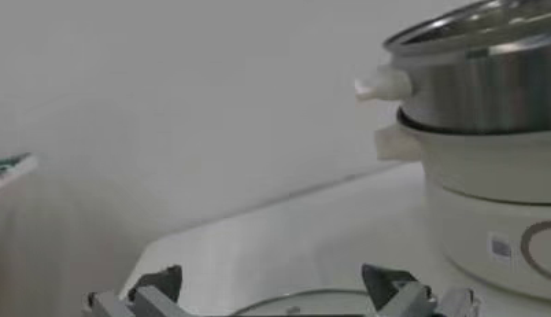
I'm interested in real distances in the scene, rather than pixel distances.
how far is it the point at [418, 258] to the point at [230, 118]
Looks like 38.2 centimeters.

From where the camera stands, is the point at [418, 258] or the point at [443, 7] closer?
The point at [418, 258] is nearer the lens.

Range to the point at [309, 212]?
67.8 centimeters, roughly.

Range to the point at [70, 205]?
It's about 78.3 centimeters away.

